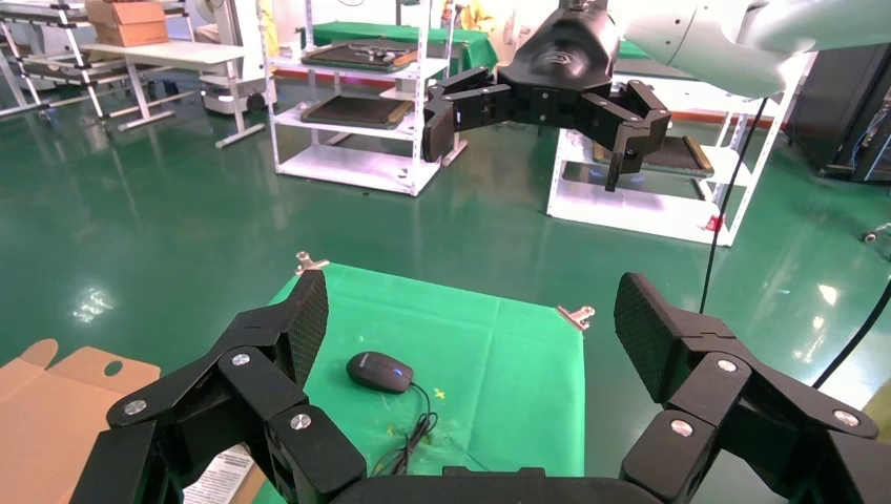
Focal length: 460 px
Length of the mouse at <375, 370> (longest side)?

4.0 in

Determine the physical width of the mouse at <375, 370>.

2.1 in

